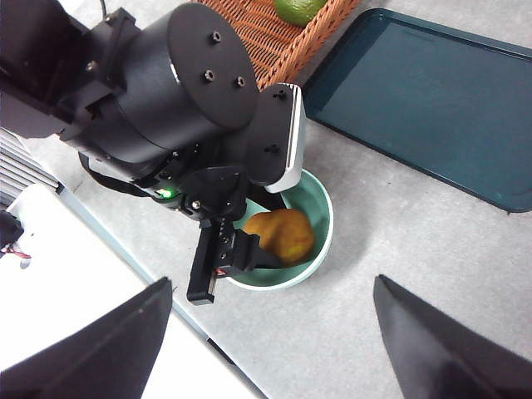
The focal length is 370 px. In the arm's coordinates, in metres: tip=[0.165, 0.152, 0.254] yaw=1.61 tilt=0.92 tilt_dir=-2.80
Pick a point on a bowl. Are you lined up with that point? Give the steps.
Bowl: at (324, 209)
Where the gripper would land if it went straight down: (370, 356)
Gap right in the image ≈ -0.021 m
Gap up in the image ≈ 0.118 m
Image right, in the arm's axes = (cos(yaw), sin(yaw)) = (cos(1.61), sin(1.61)) = (-0.039, 0.999)
Image up, in the arm's axes = (-sin(yaw), cos(yaw)) = (-0.999, -0.039)
Move = gap right × image right + gap up × image up = -0.021 × (-0.039, 0.999) + 0.118 × (-0.999, -0.039) = (-0.117, -0.026) m
Goal = tip + move = (0.165, 0.152) + (-0.117, -0.026) = (0.048, 0.126) m
Length of the move = √((-0.117)² + (-0.026)²) = 0.120 m
Lined up (within 0.02 m)? 0.120 ≥ 0.02, so no
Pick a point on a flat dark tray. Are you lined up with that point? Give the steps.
Flat dark tray: at (432, 92)
Where the gripper would land if it went straight down: (370, 356)
Gap right in the image ≈ 0.092 m
Gap up in the image ≈ 0.251 m
Image right, in the arm's axes = (cos(yaw), sin(yaw)) = (cos(1.61), sin(1.61)) = (-0.039, 0.999)
Image up, in the arm's axes = (-sin(yaw), cos(yaw)) = (-0.999, -0.039)
Move = gap right × image right + gap up × image up = 0.092 × (-0.039, 0.999) + 0.251 × (-0.999, -0.039) = (-0.254, 0.082) m
Goal = tip + move = (0.165, 0.152) + (-0.254, 0.082) = (-0.089, 0.234) m
Length of the move = √((-0.254)² + 0.082²) = 0.267 m
Lined up (within 0.02 m)? 0.267 ≥ 0.02, so no
